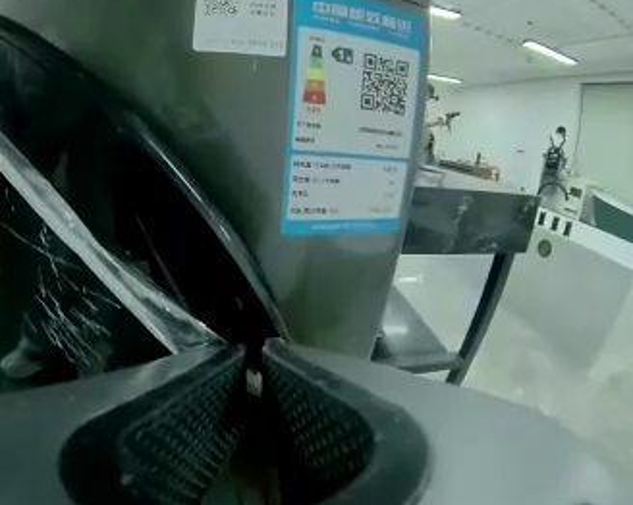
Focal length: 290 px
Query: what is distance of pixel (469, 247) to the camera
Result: roughly 26.0 in
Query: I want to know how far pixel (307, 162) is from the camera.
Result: roughly 4.9 in
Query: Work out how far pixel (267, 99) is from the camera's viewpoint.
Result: roughly 4.3 in
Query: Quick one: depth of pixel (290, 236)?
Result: roughly 5.3 in
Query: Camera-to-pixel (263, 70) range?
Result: roughly 4.1 in
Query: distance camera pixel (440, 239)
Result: roughly 24.8 in
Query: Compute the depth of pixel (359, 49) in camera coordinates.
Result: roughly 4.4 in
